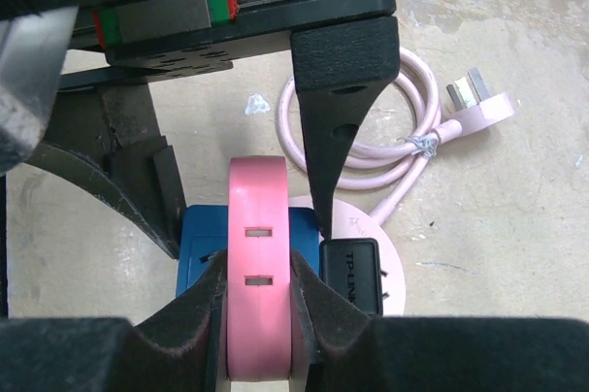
Suppose a toy car drives from the blue socket block at x=204, y=240 straight to the photo's right side. Does it have to cross the middle of the photo?
yes
If this photo were mirrored left to right, would the blue socket block at x=204, y=240 end up on the left half?
no
Pulled directly away from the camera, would the pink plug block at x=258, y=319 lead the way ahead of the blue socket block at x=204, y=240?
no
